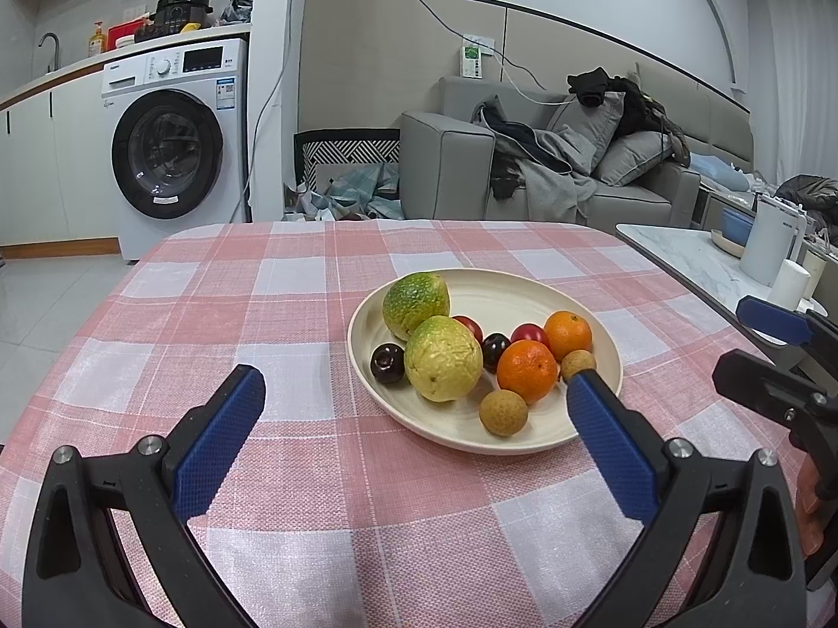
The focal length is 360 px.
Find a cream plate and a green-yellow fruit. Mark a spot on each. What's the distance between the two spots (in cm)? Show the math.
Cream plate: pixel (500, 302), depth ≈ 32.0 cm
Green-yellow fruit: pixel (419, 296), depth ≈ 24.6 cm
Difference across the image ≈ 7.6 cm
Depth difference = 32.0 − 24.6 = 7.4 cm
Distance = √(difference across the image² + depth difference²) = √(7.6² + 7.4²) = 10.6 cm
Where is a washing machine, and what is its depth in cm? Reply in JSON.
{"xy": [174, 106], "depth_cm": 95.0}
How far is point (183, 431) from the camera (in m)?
0.06
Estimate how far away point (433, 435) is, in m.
0.17
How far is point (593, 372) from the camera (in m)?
0.10
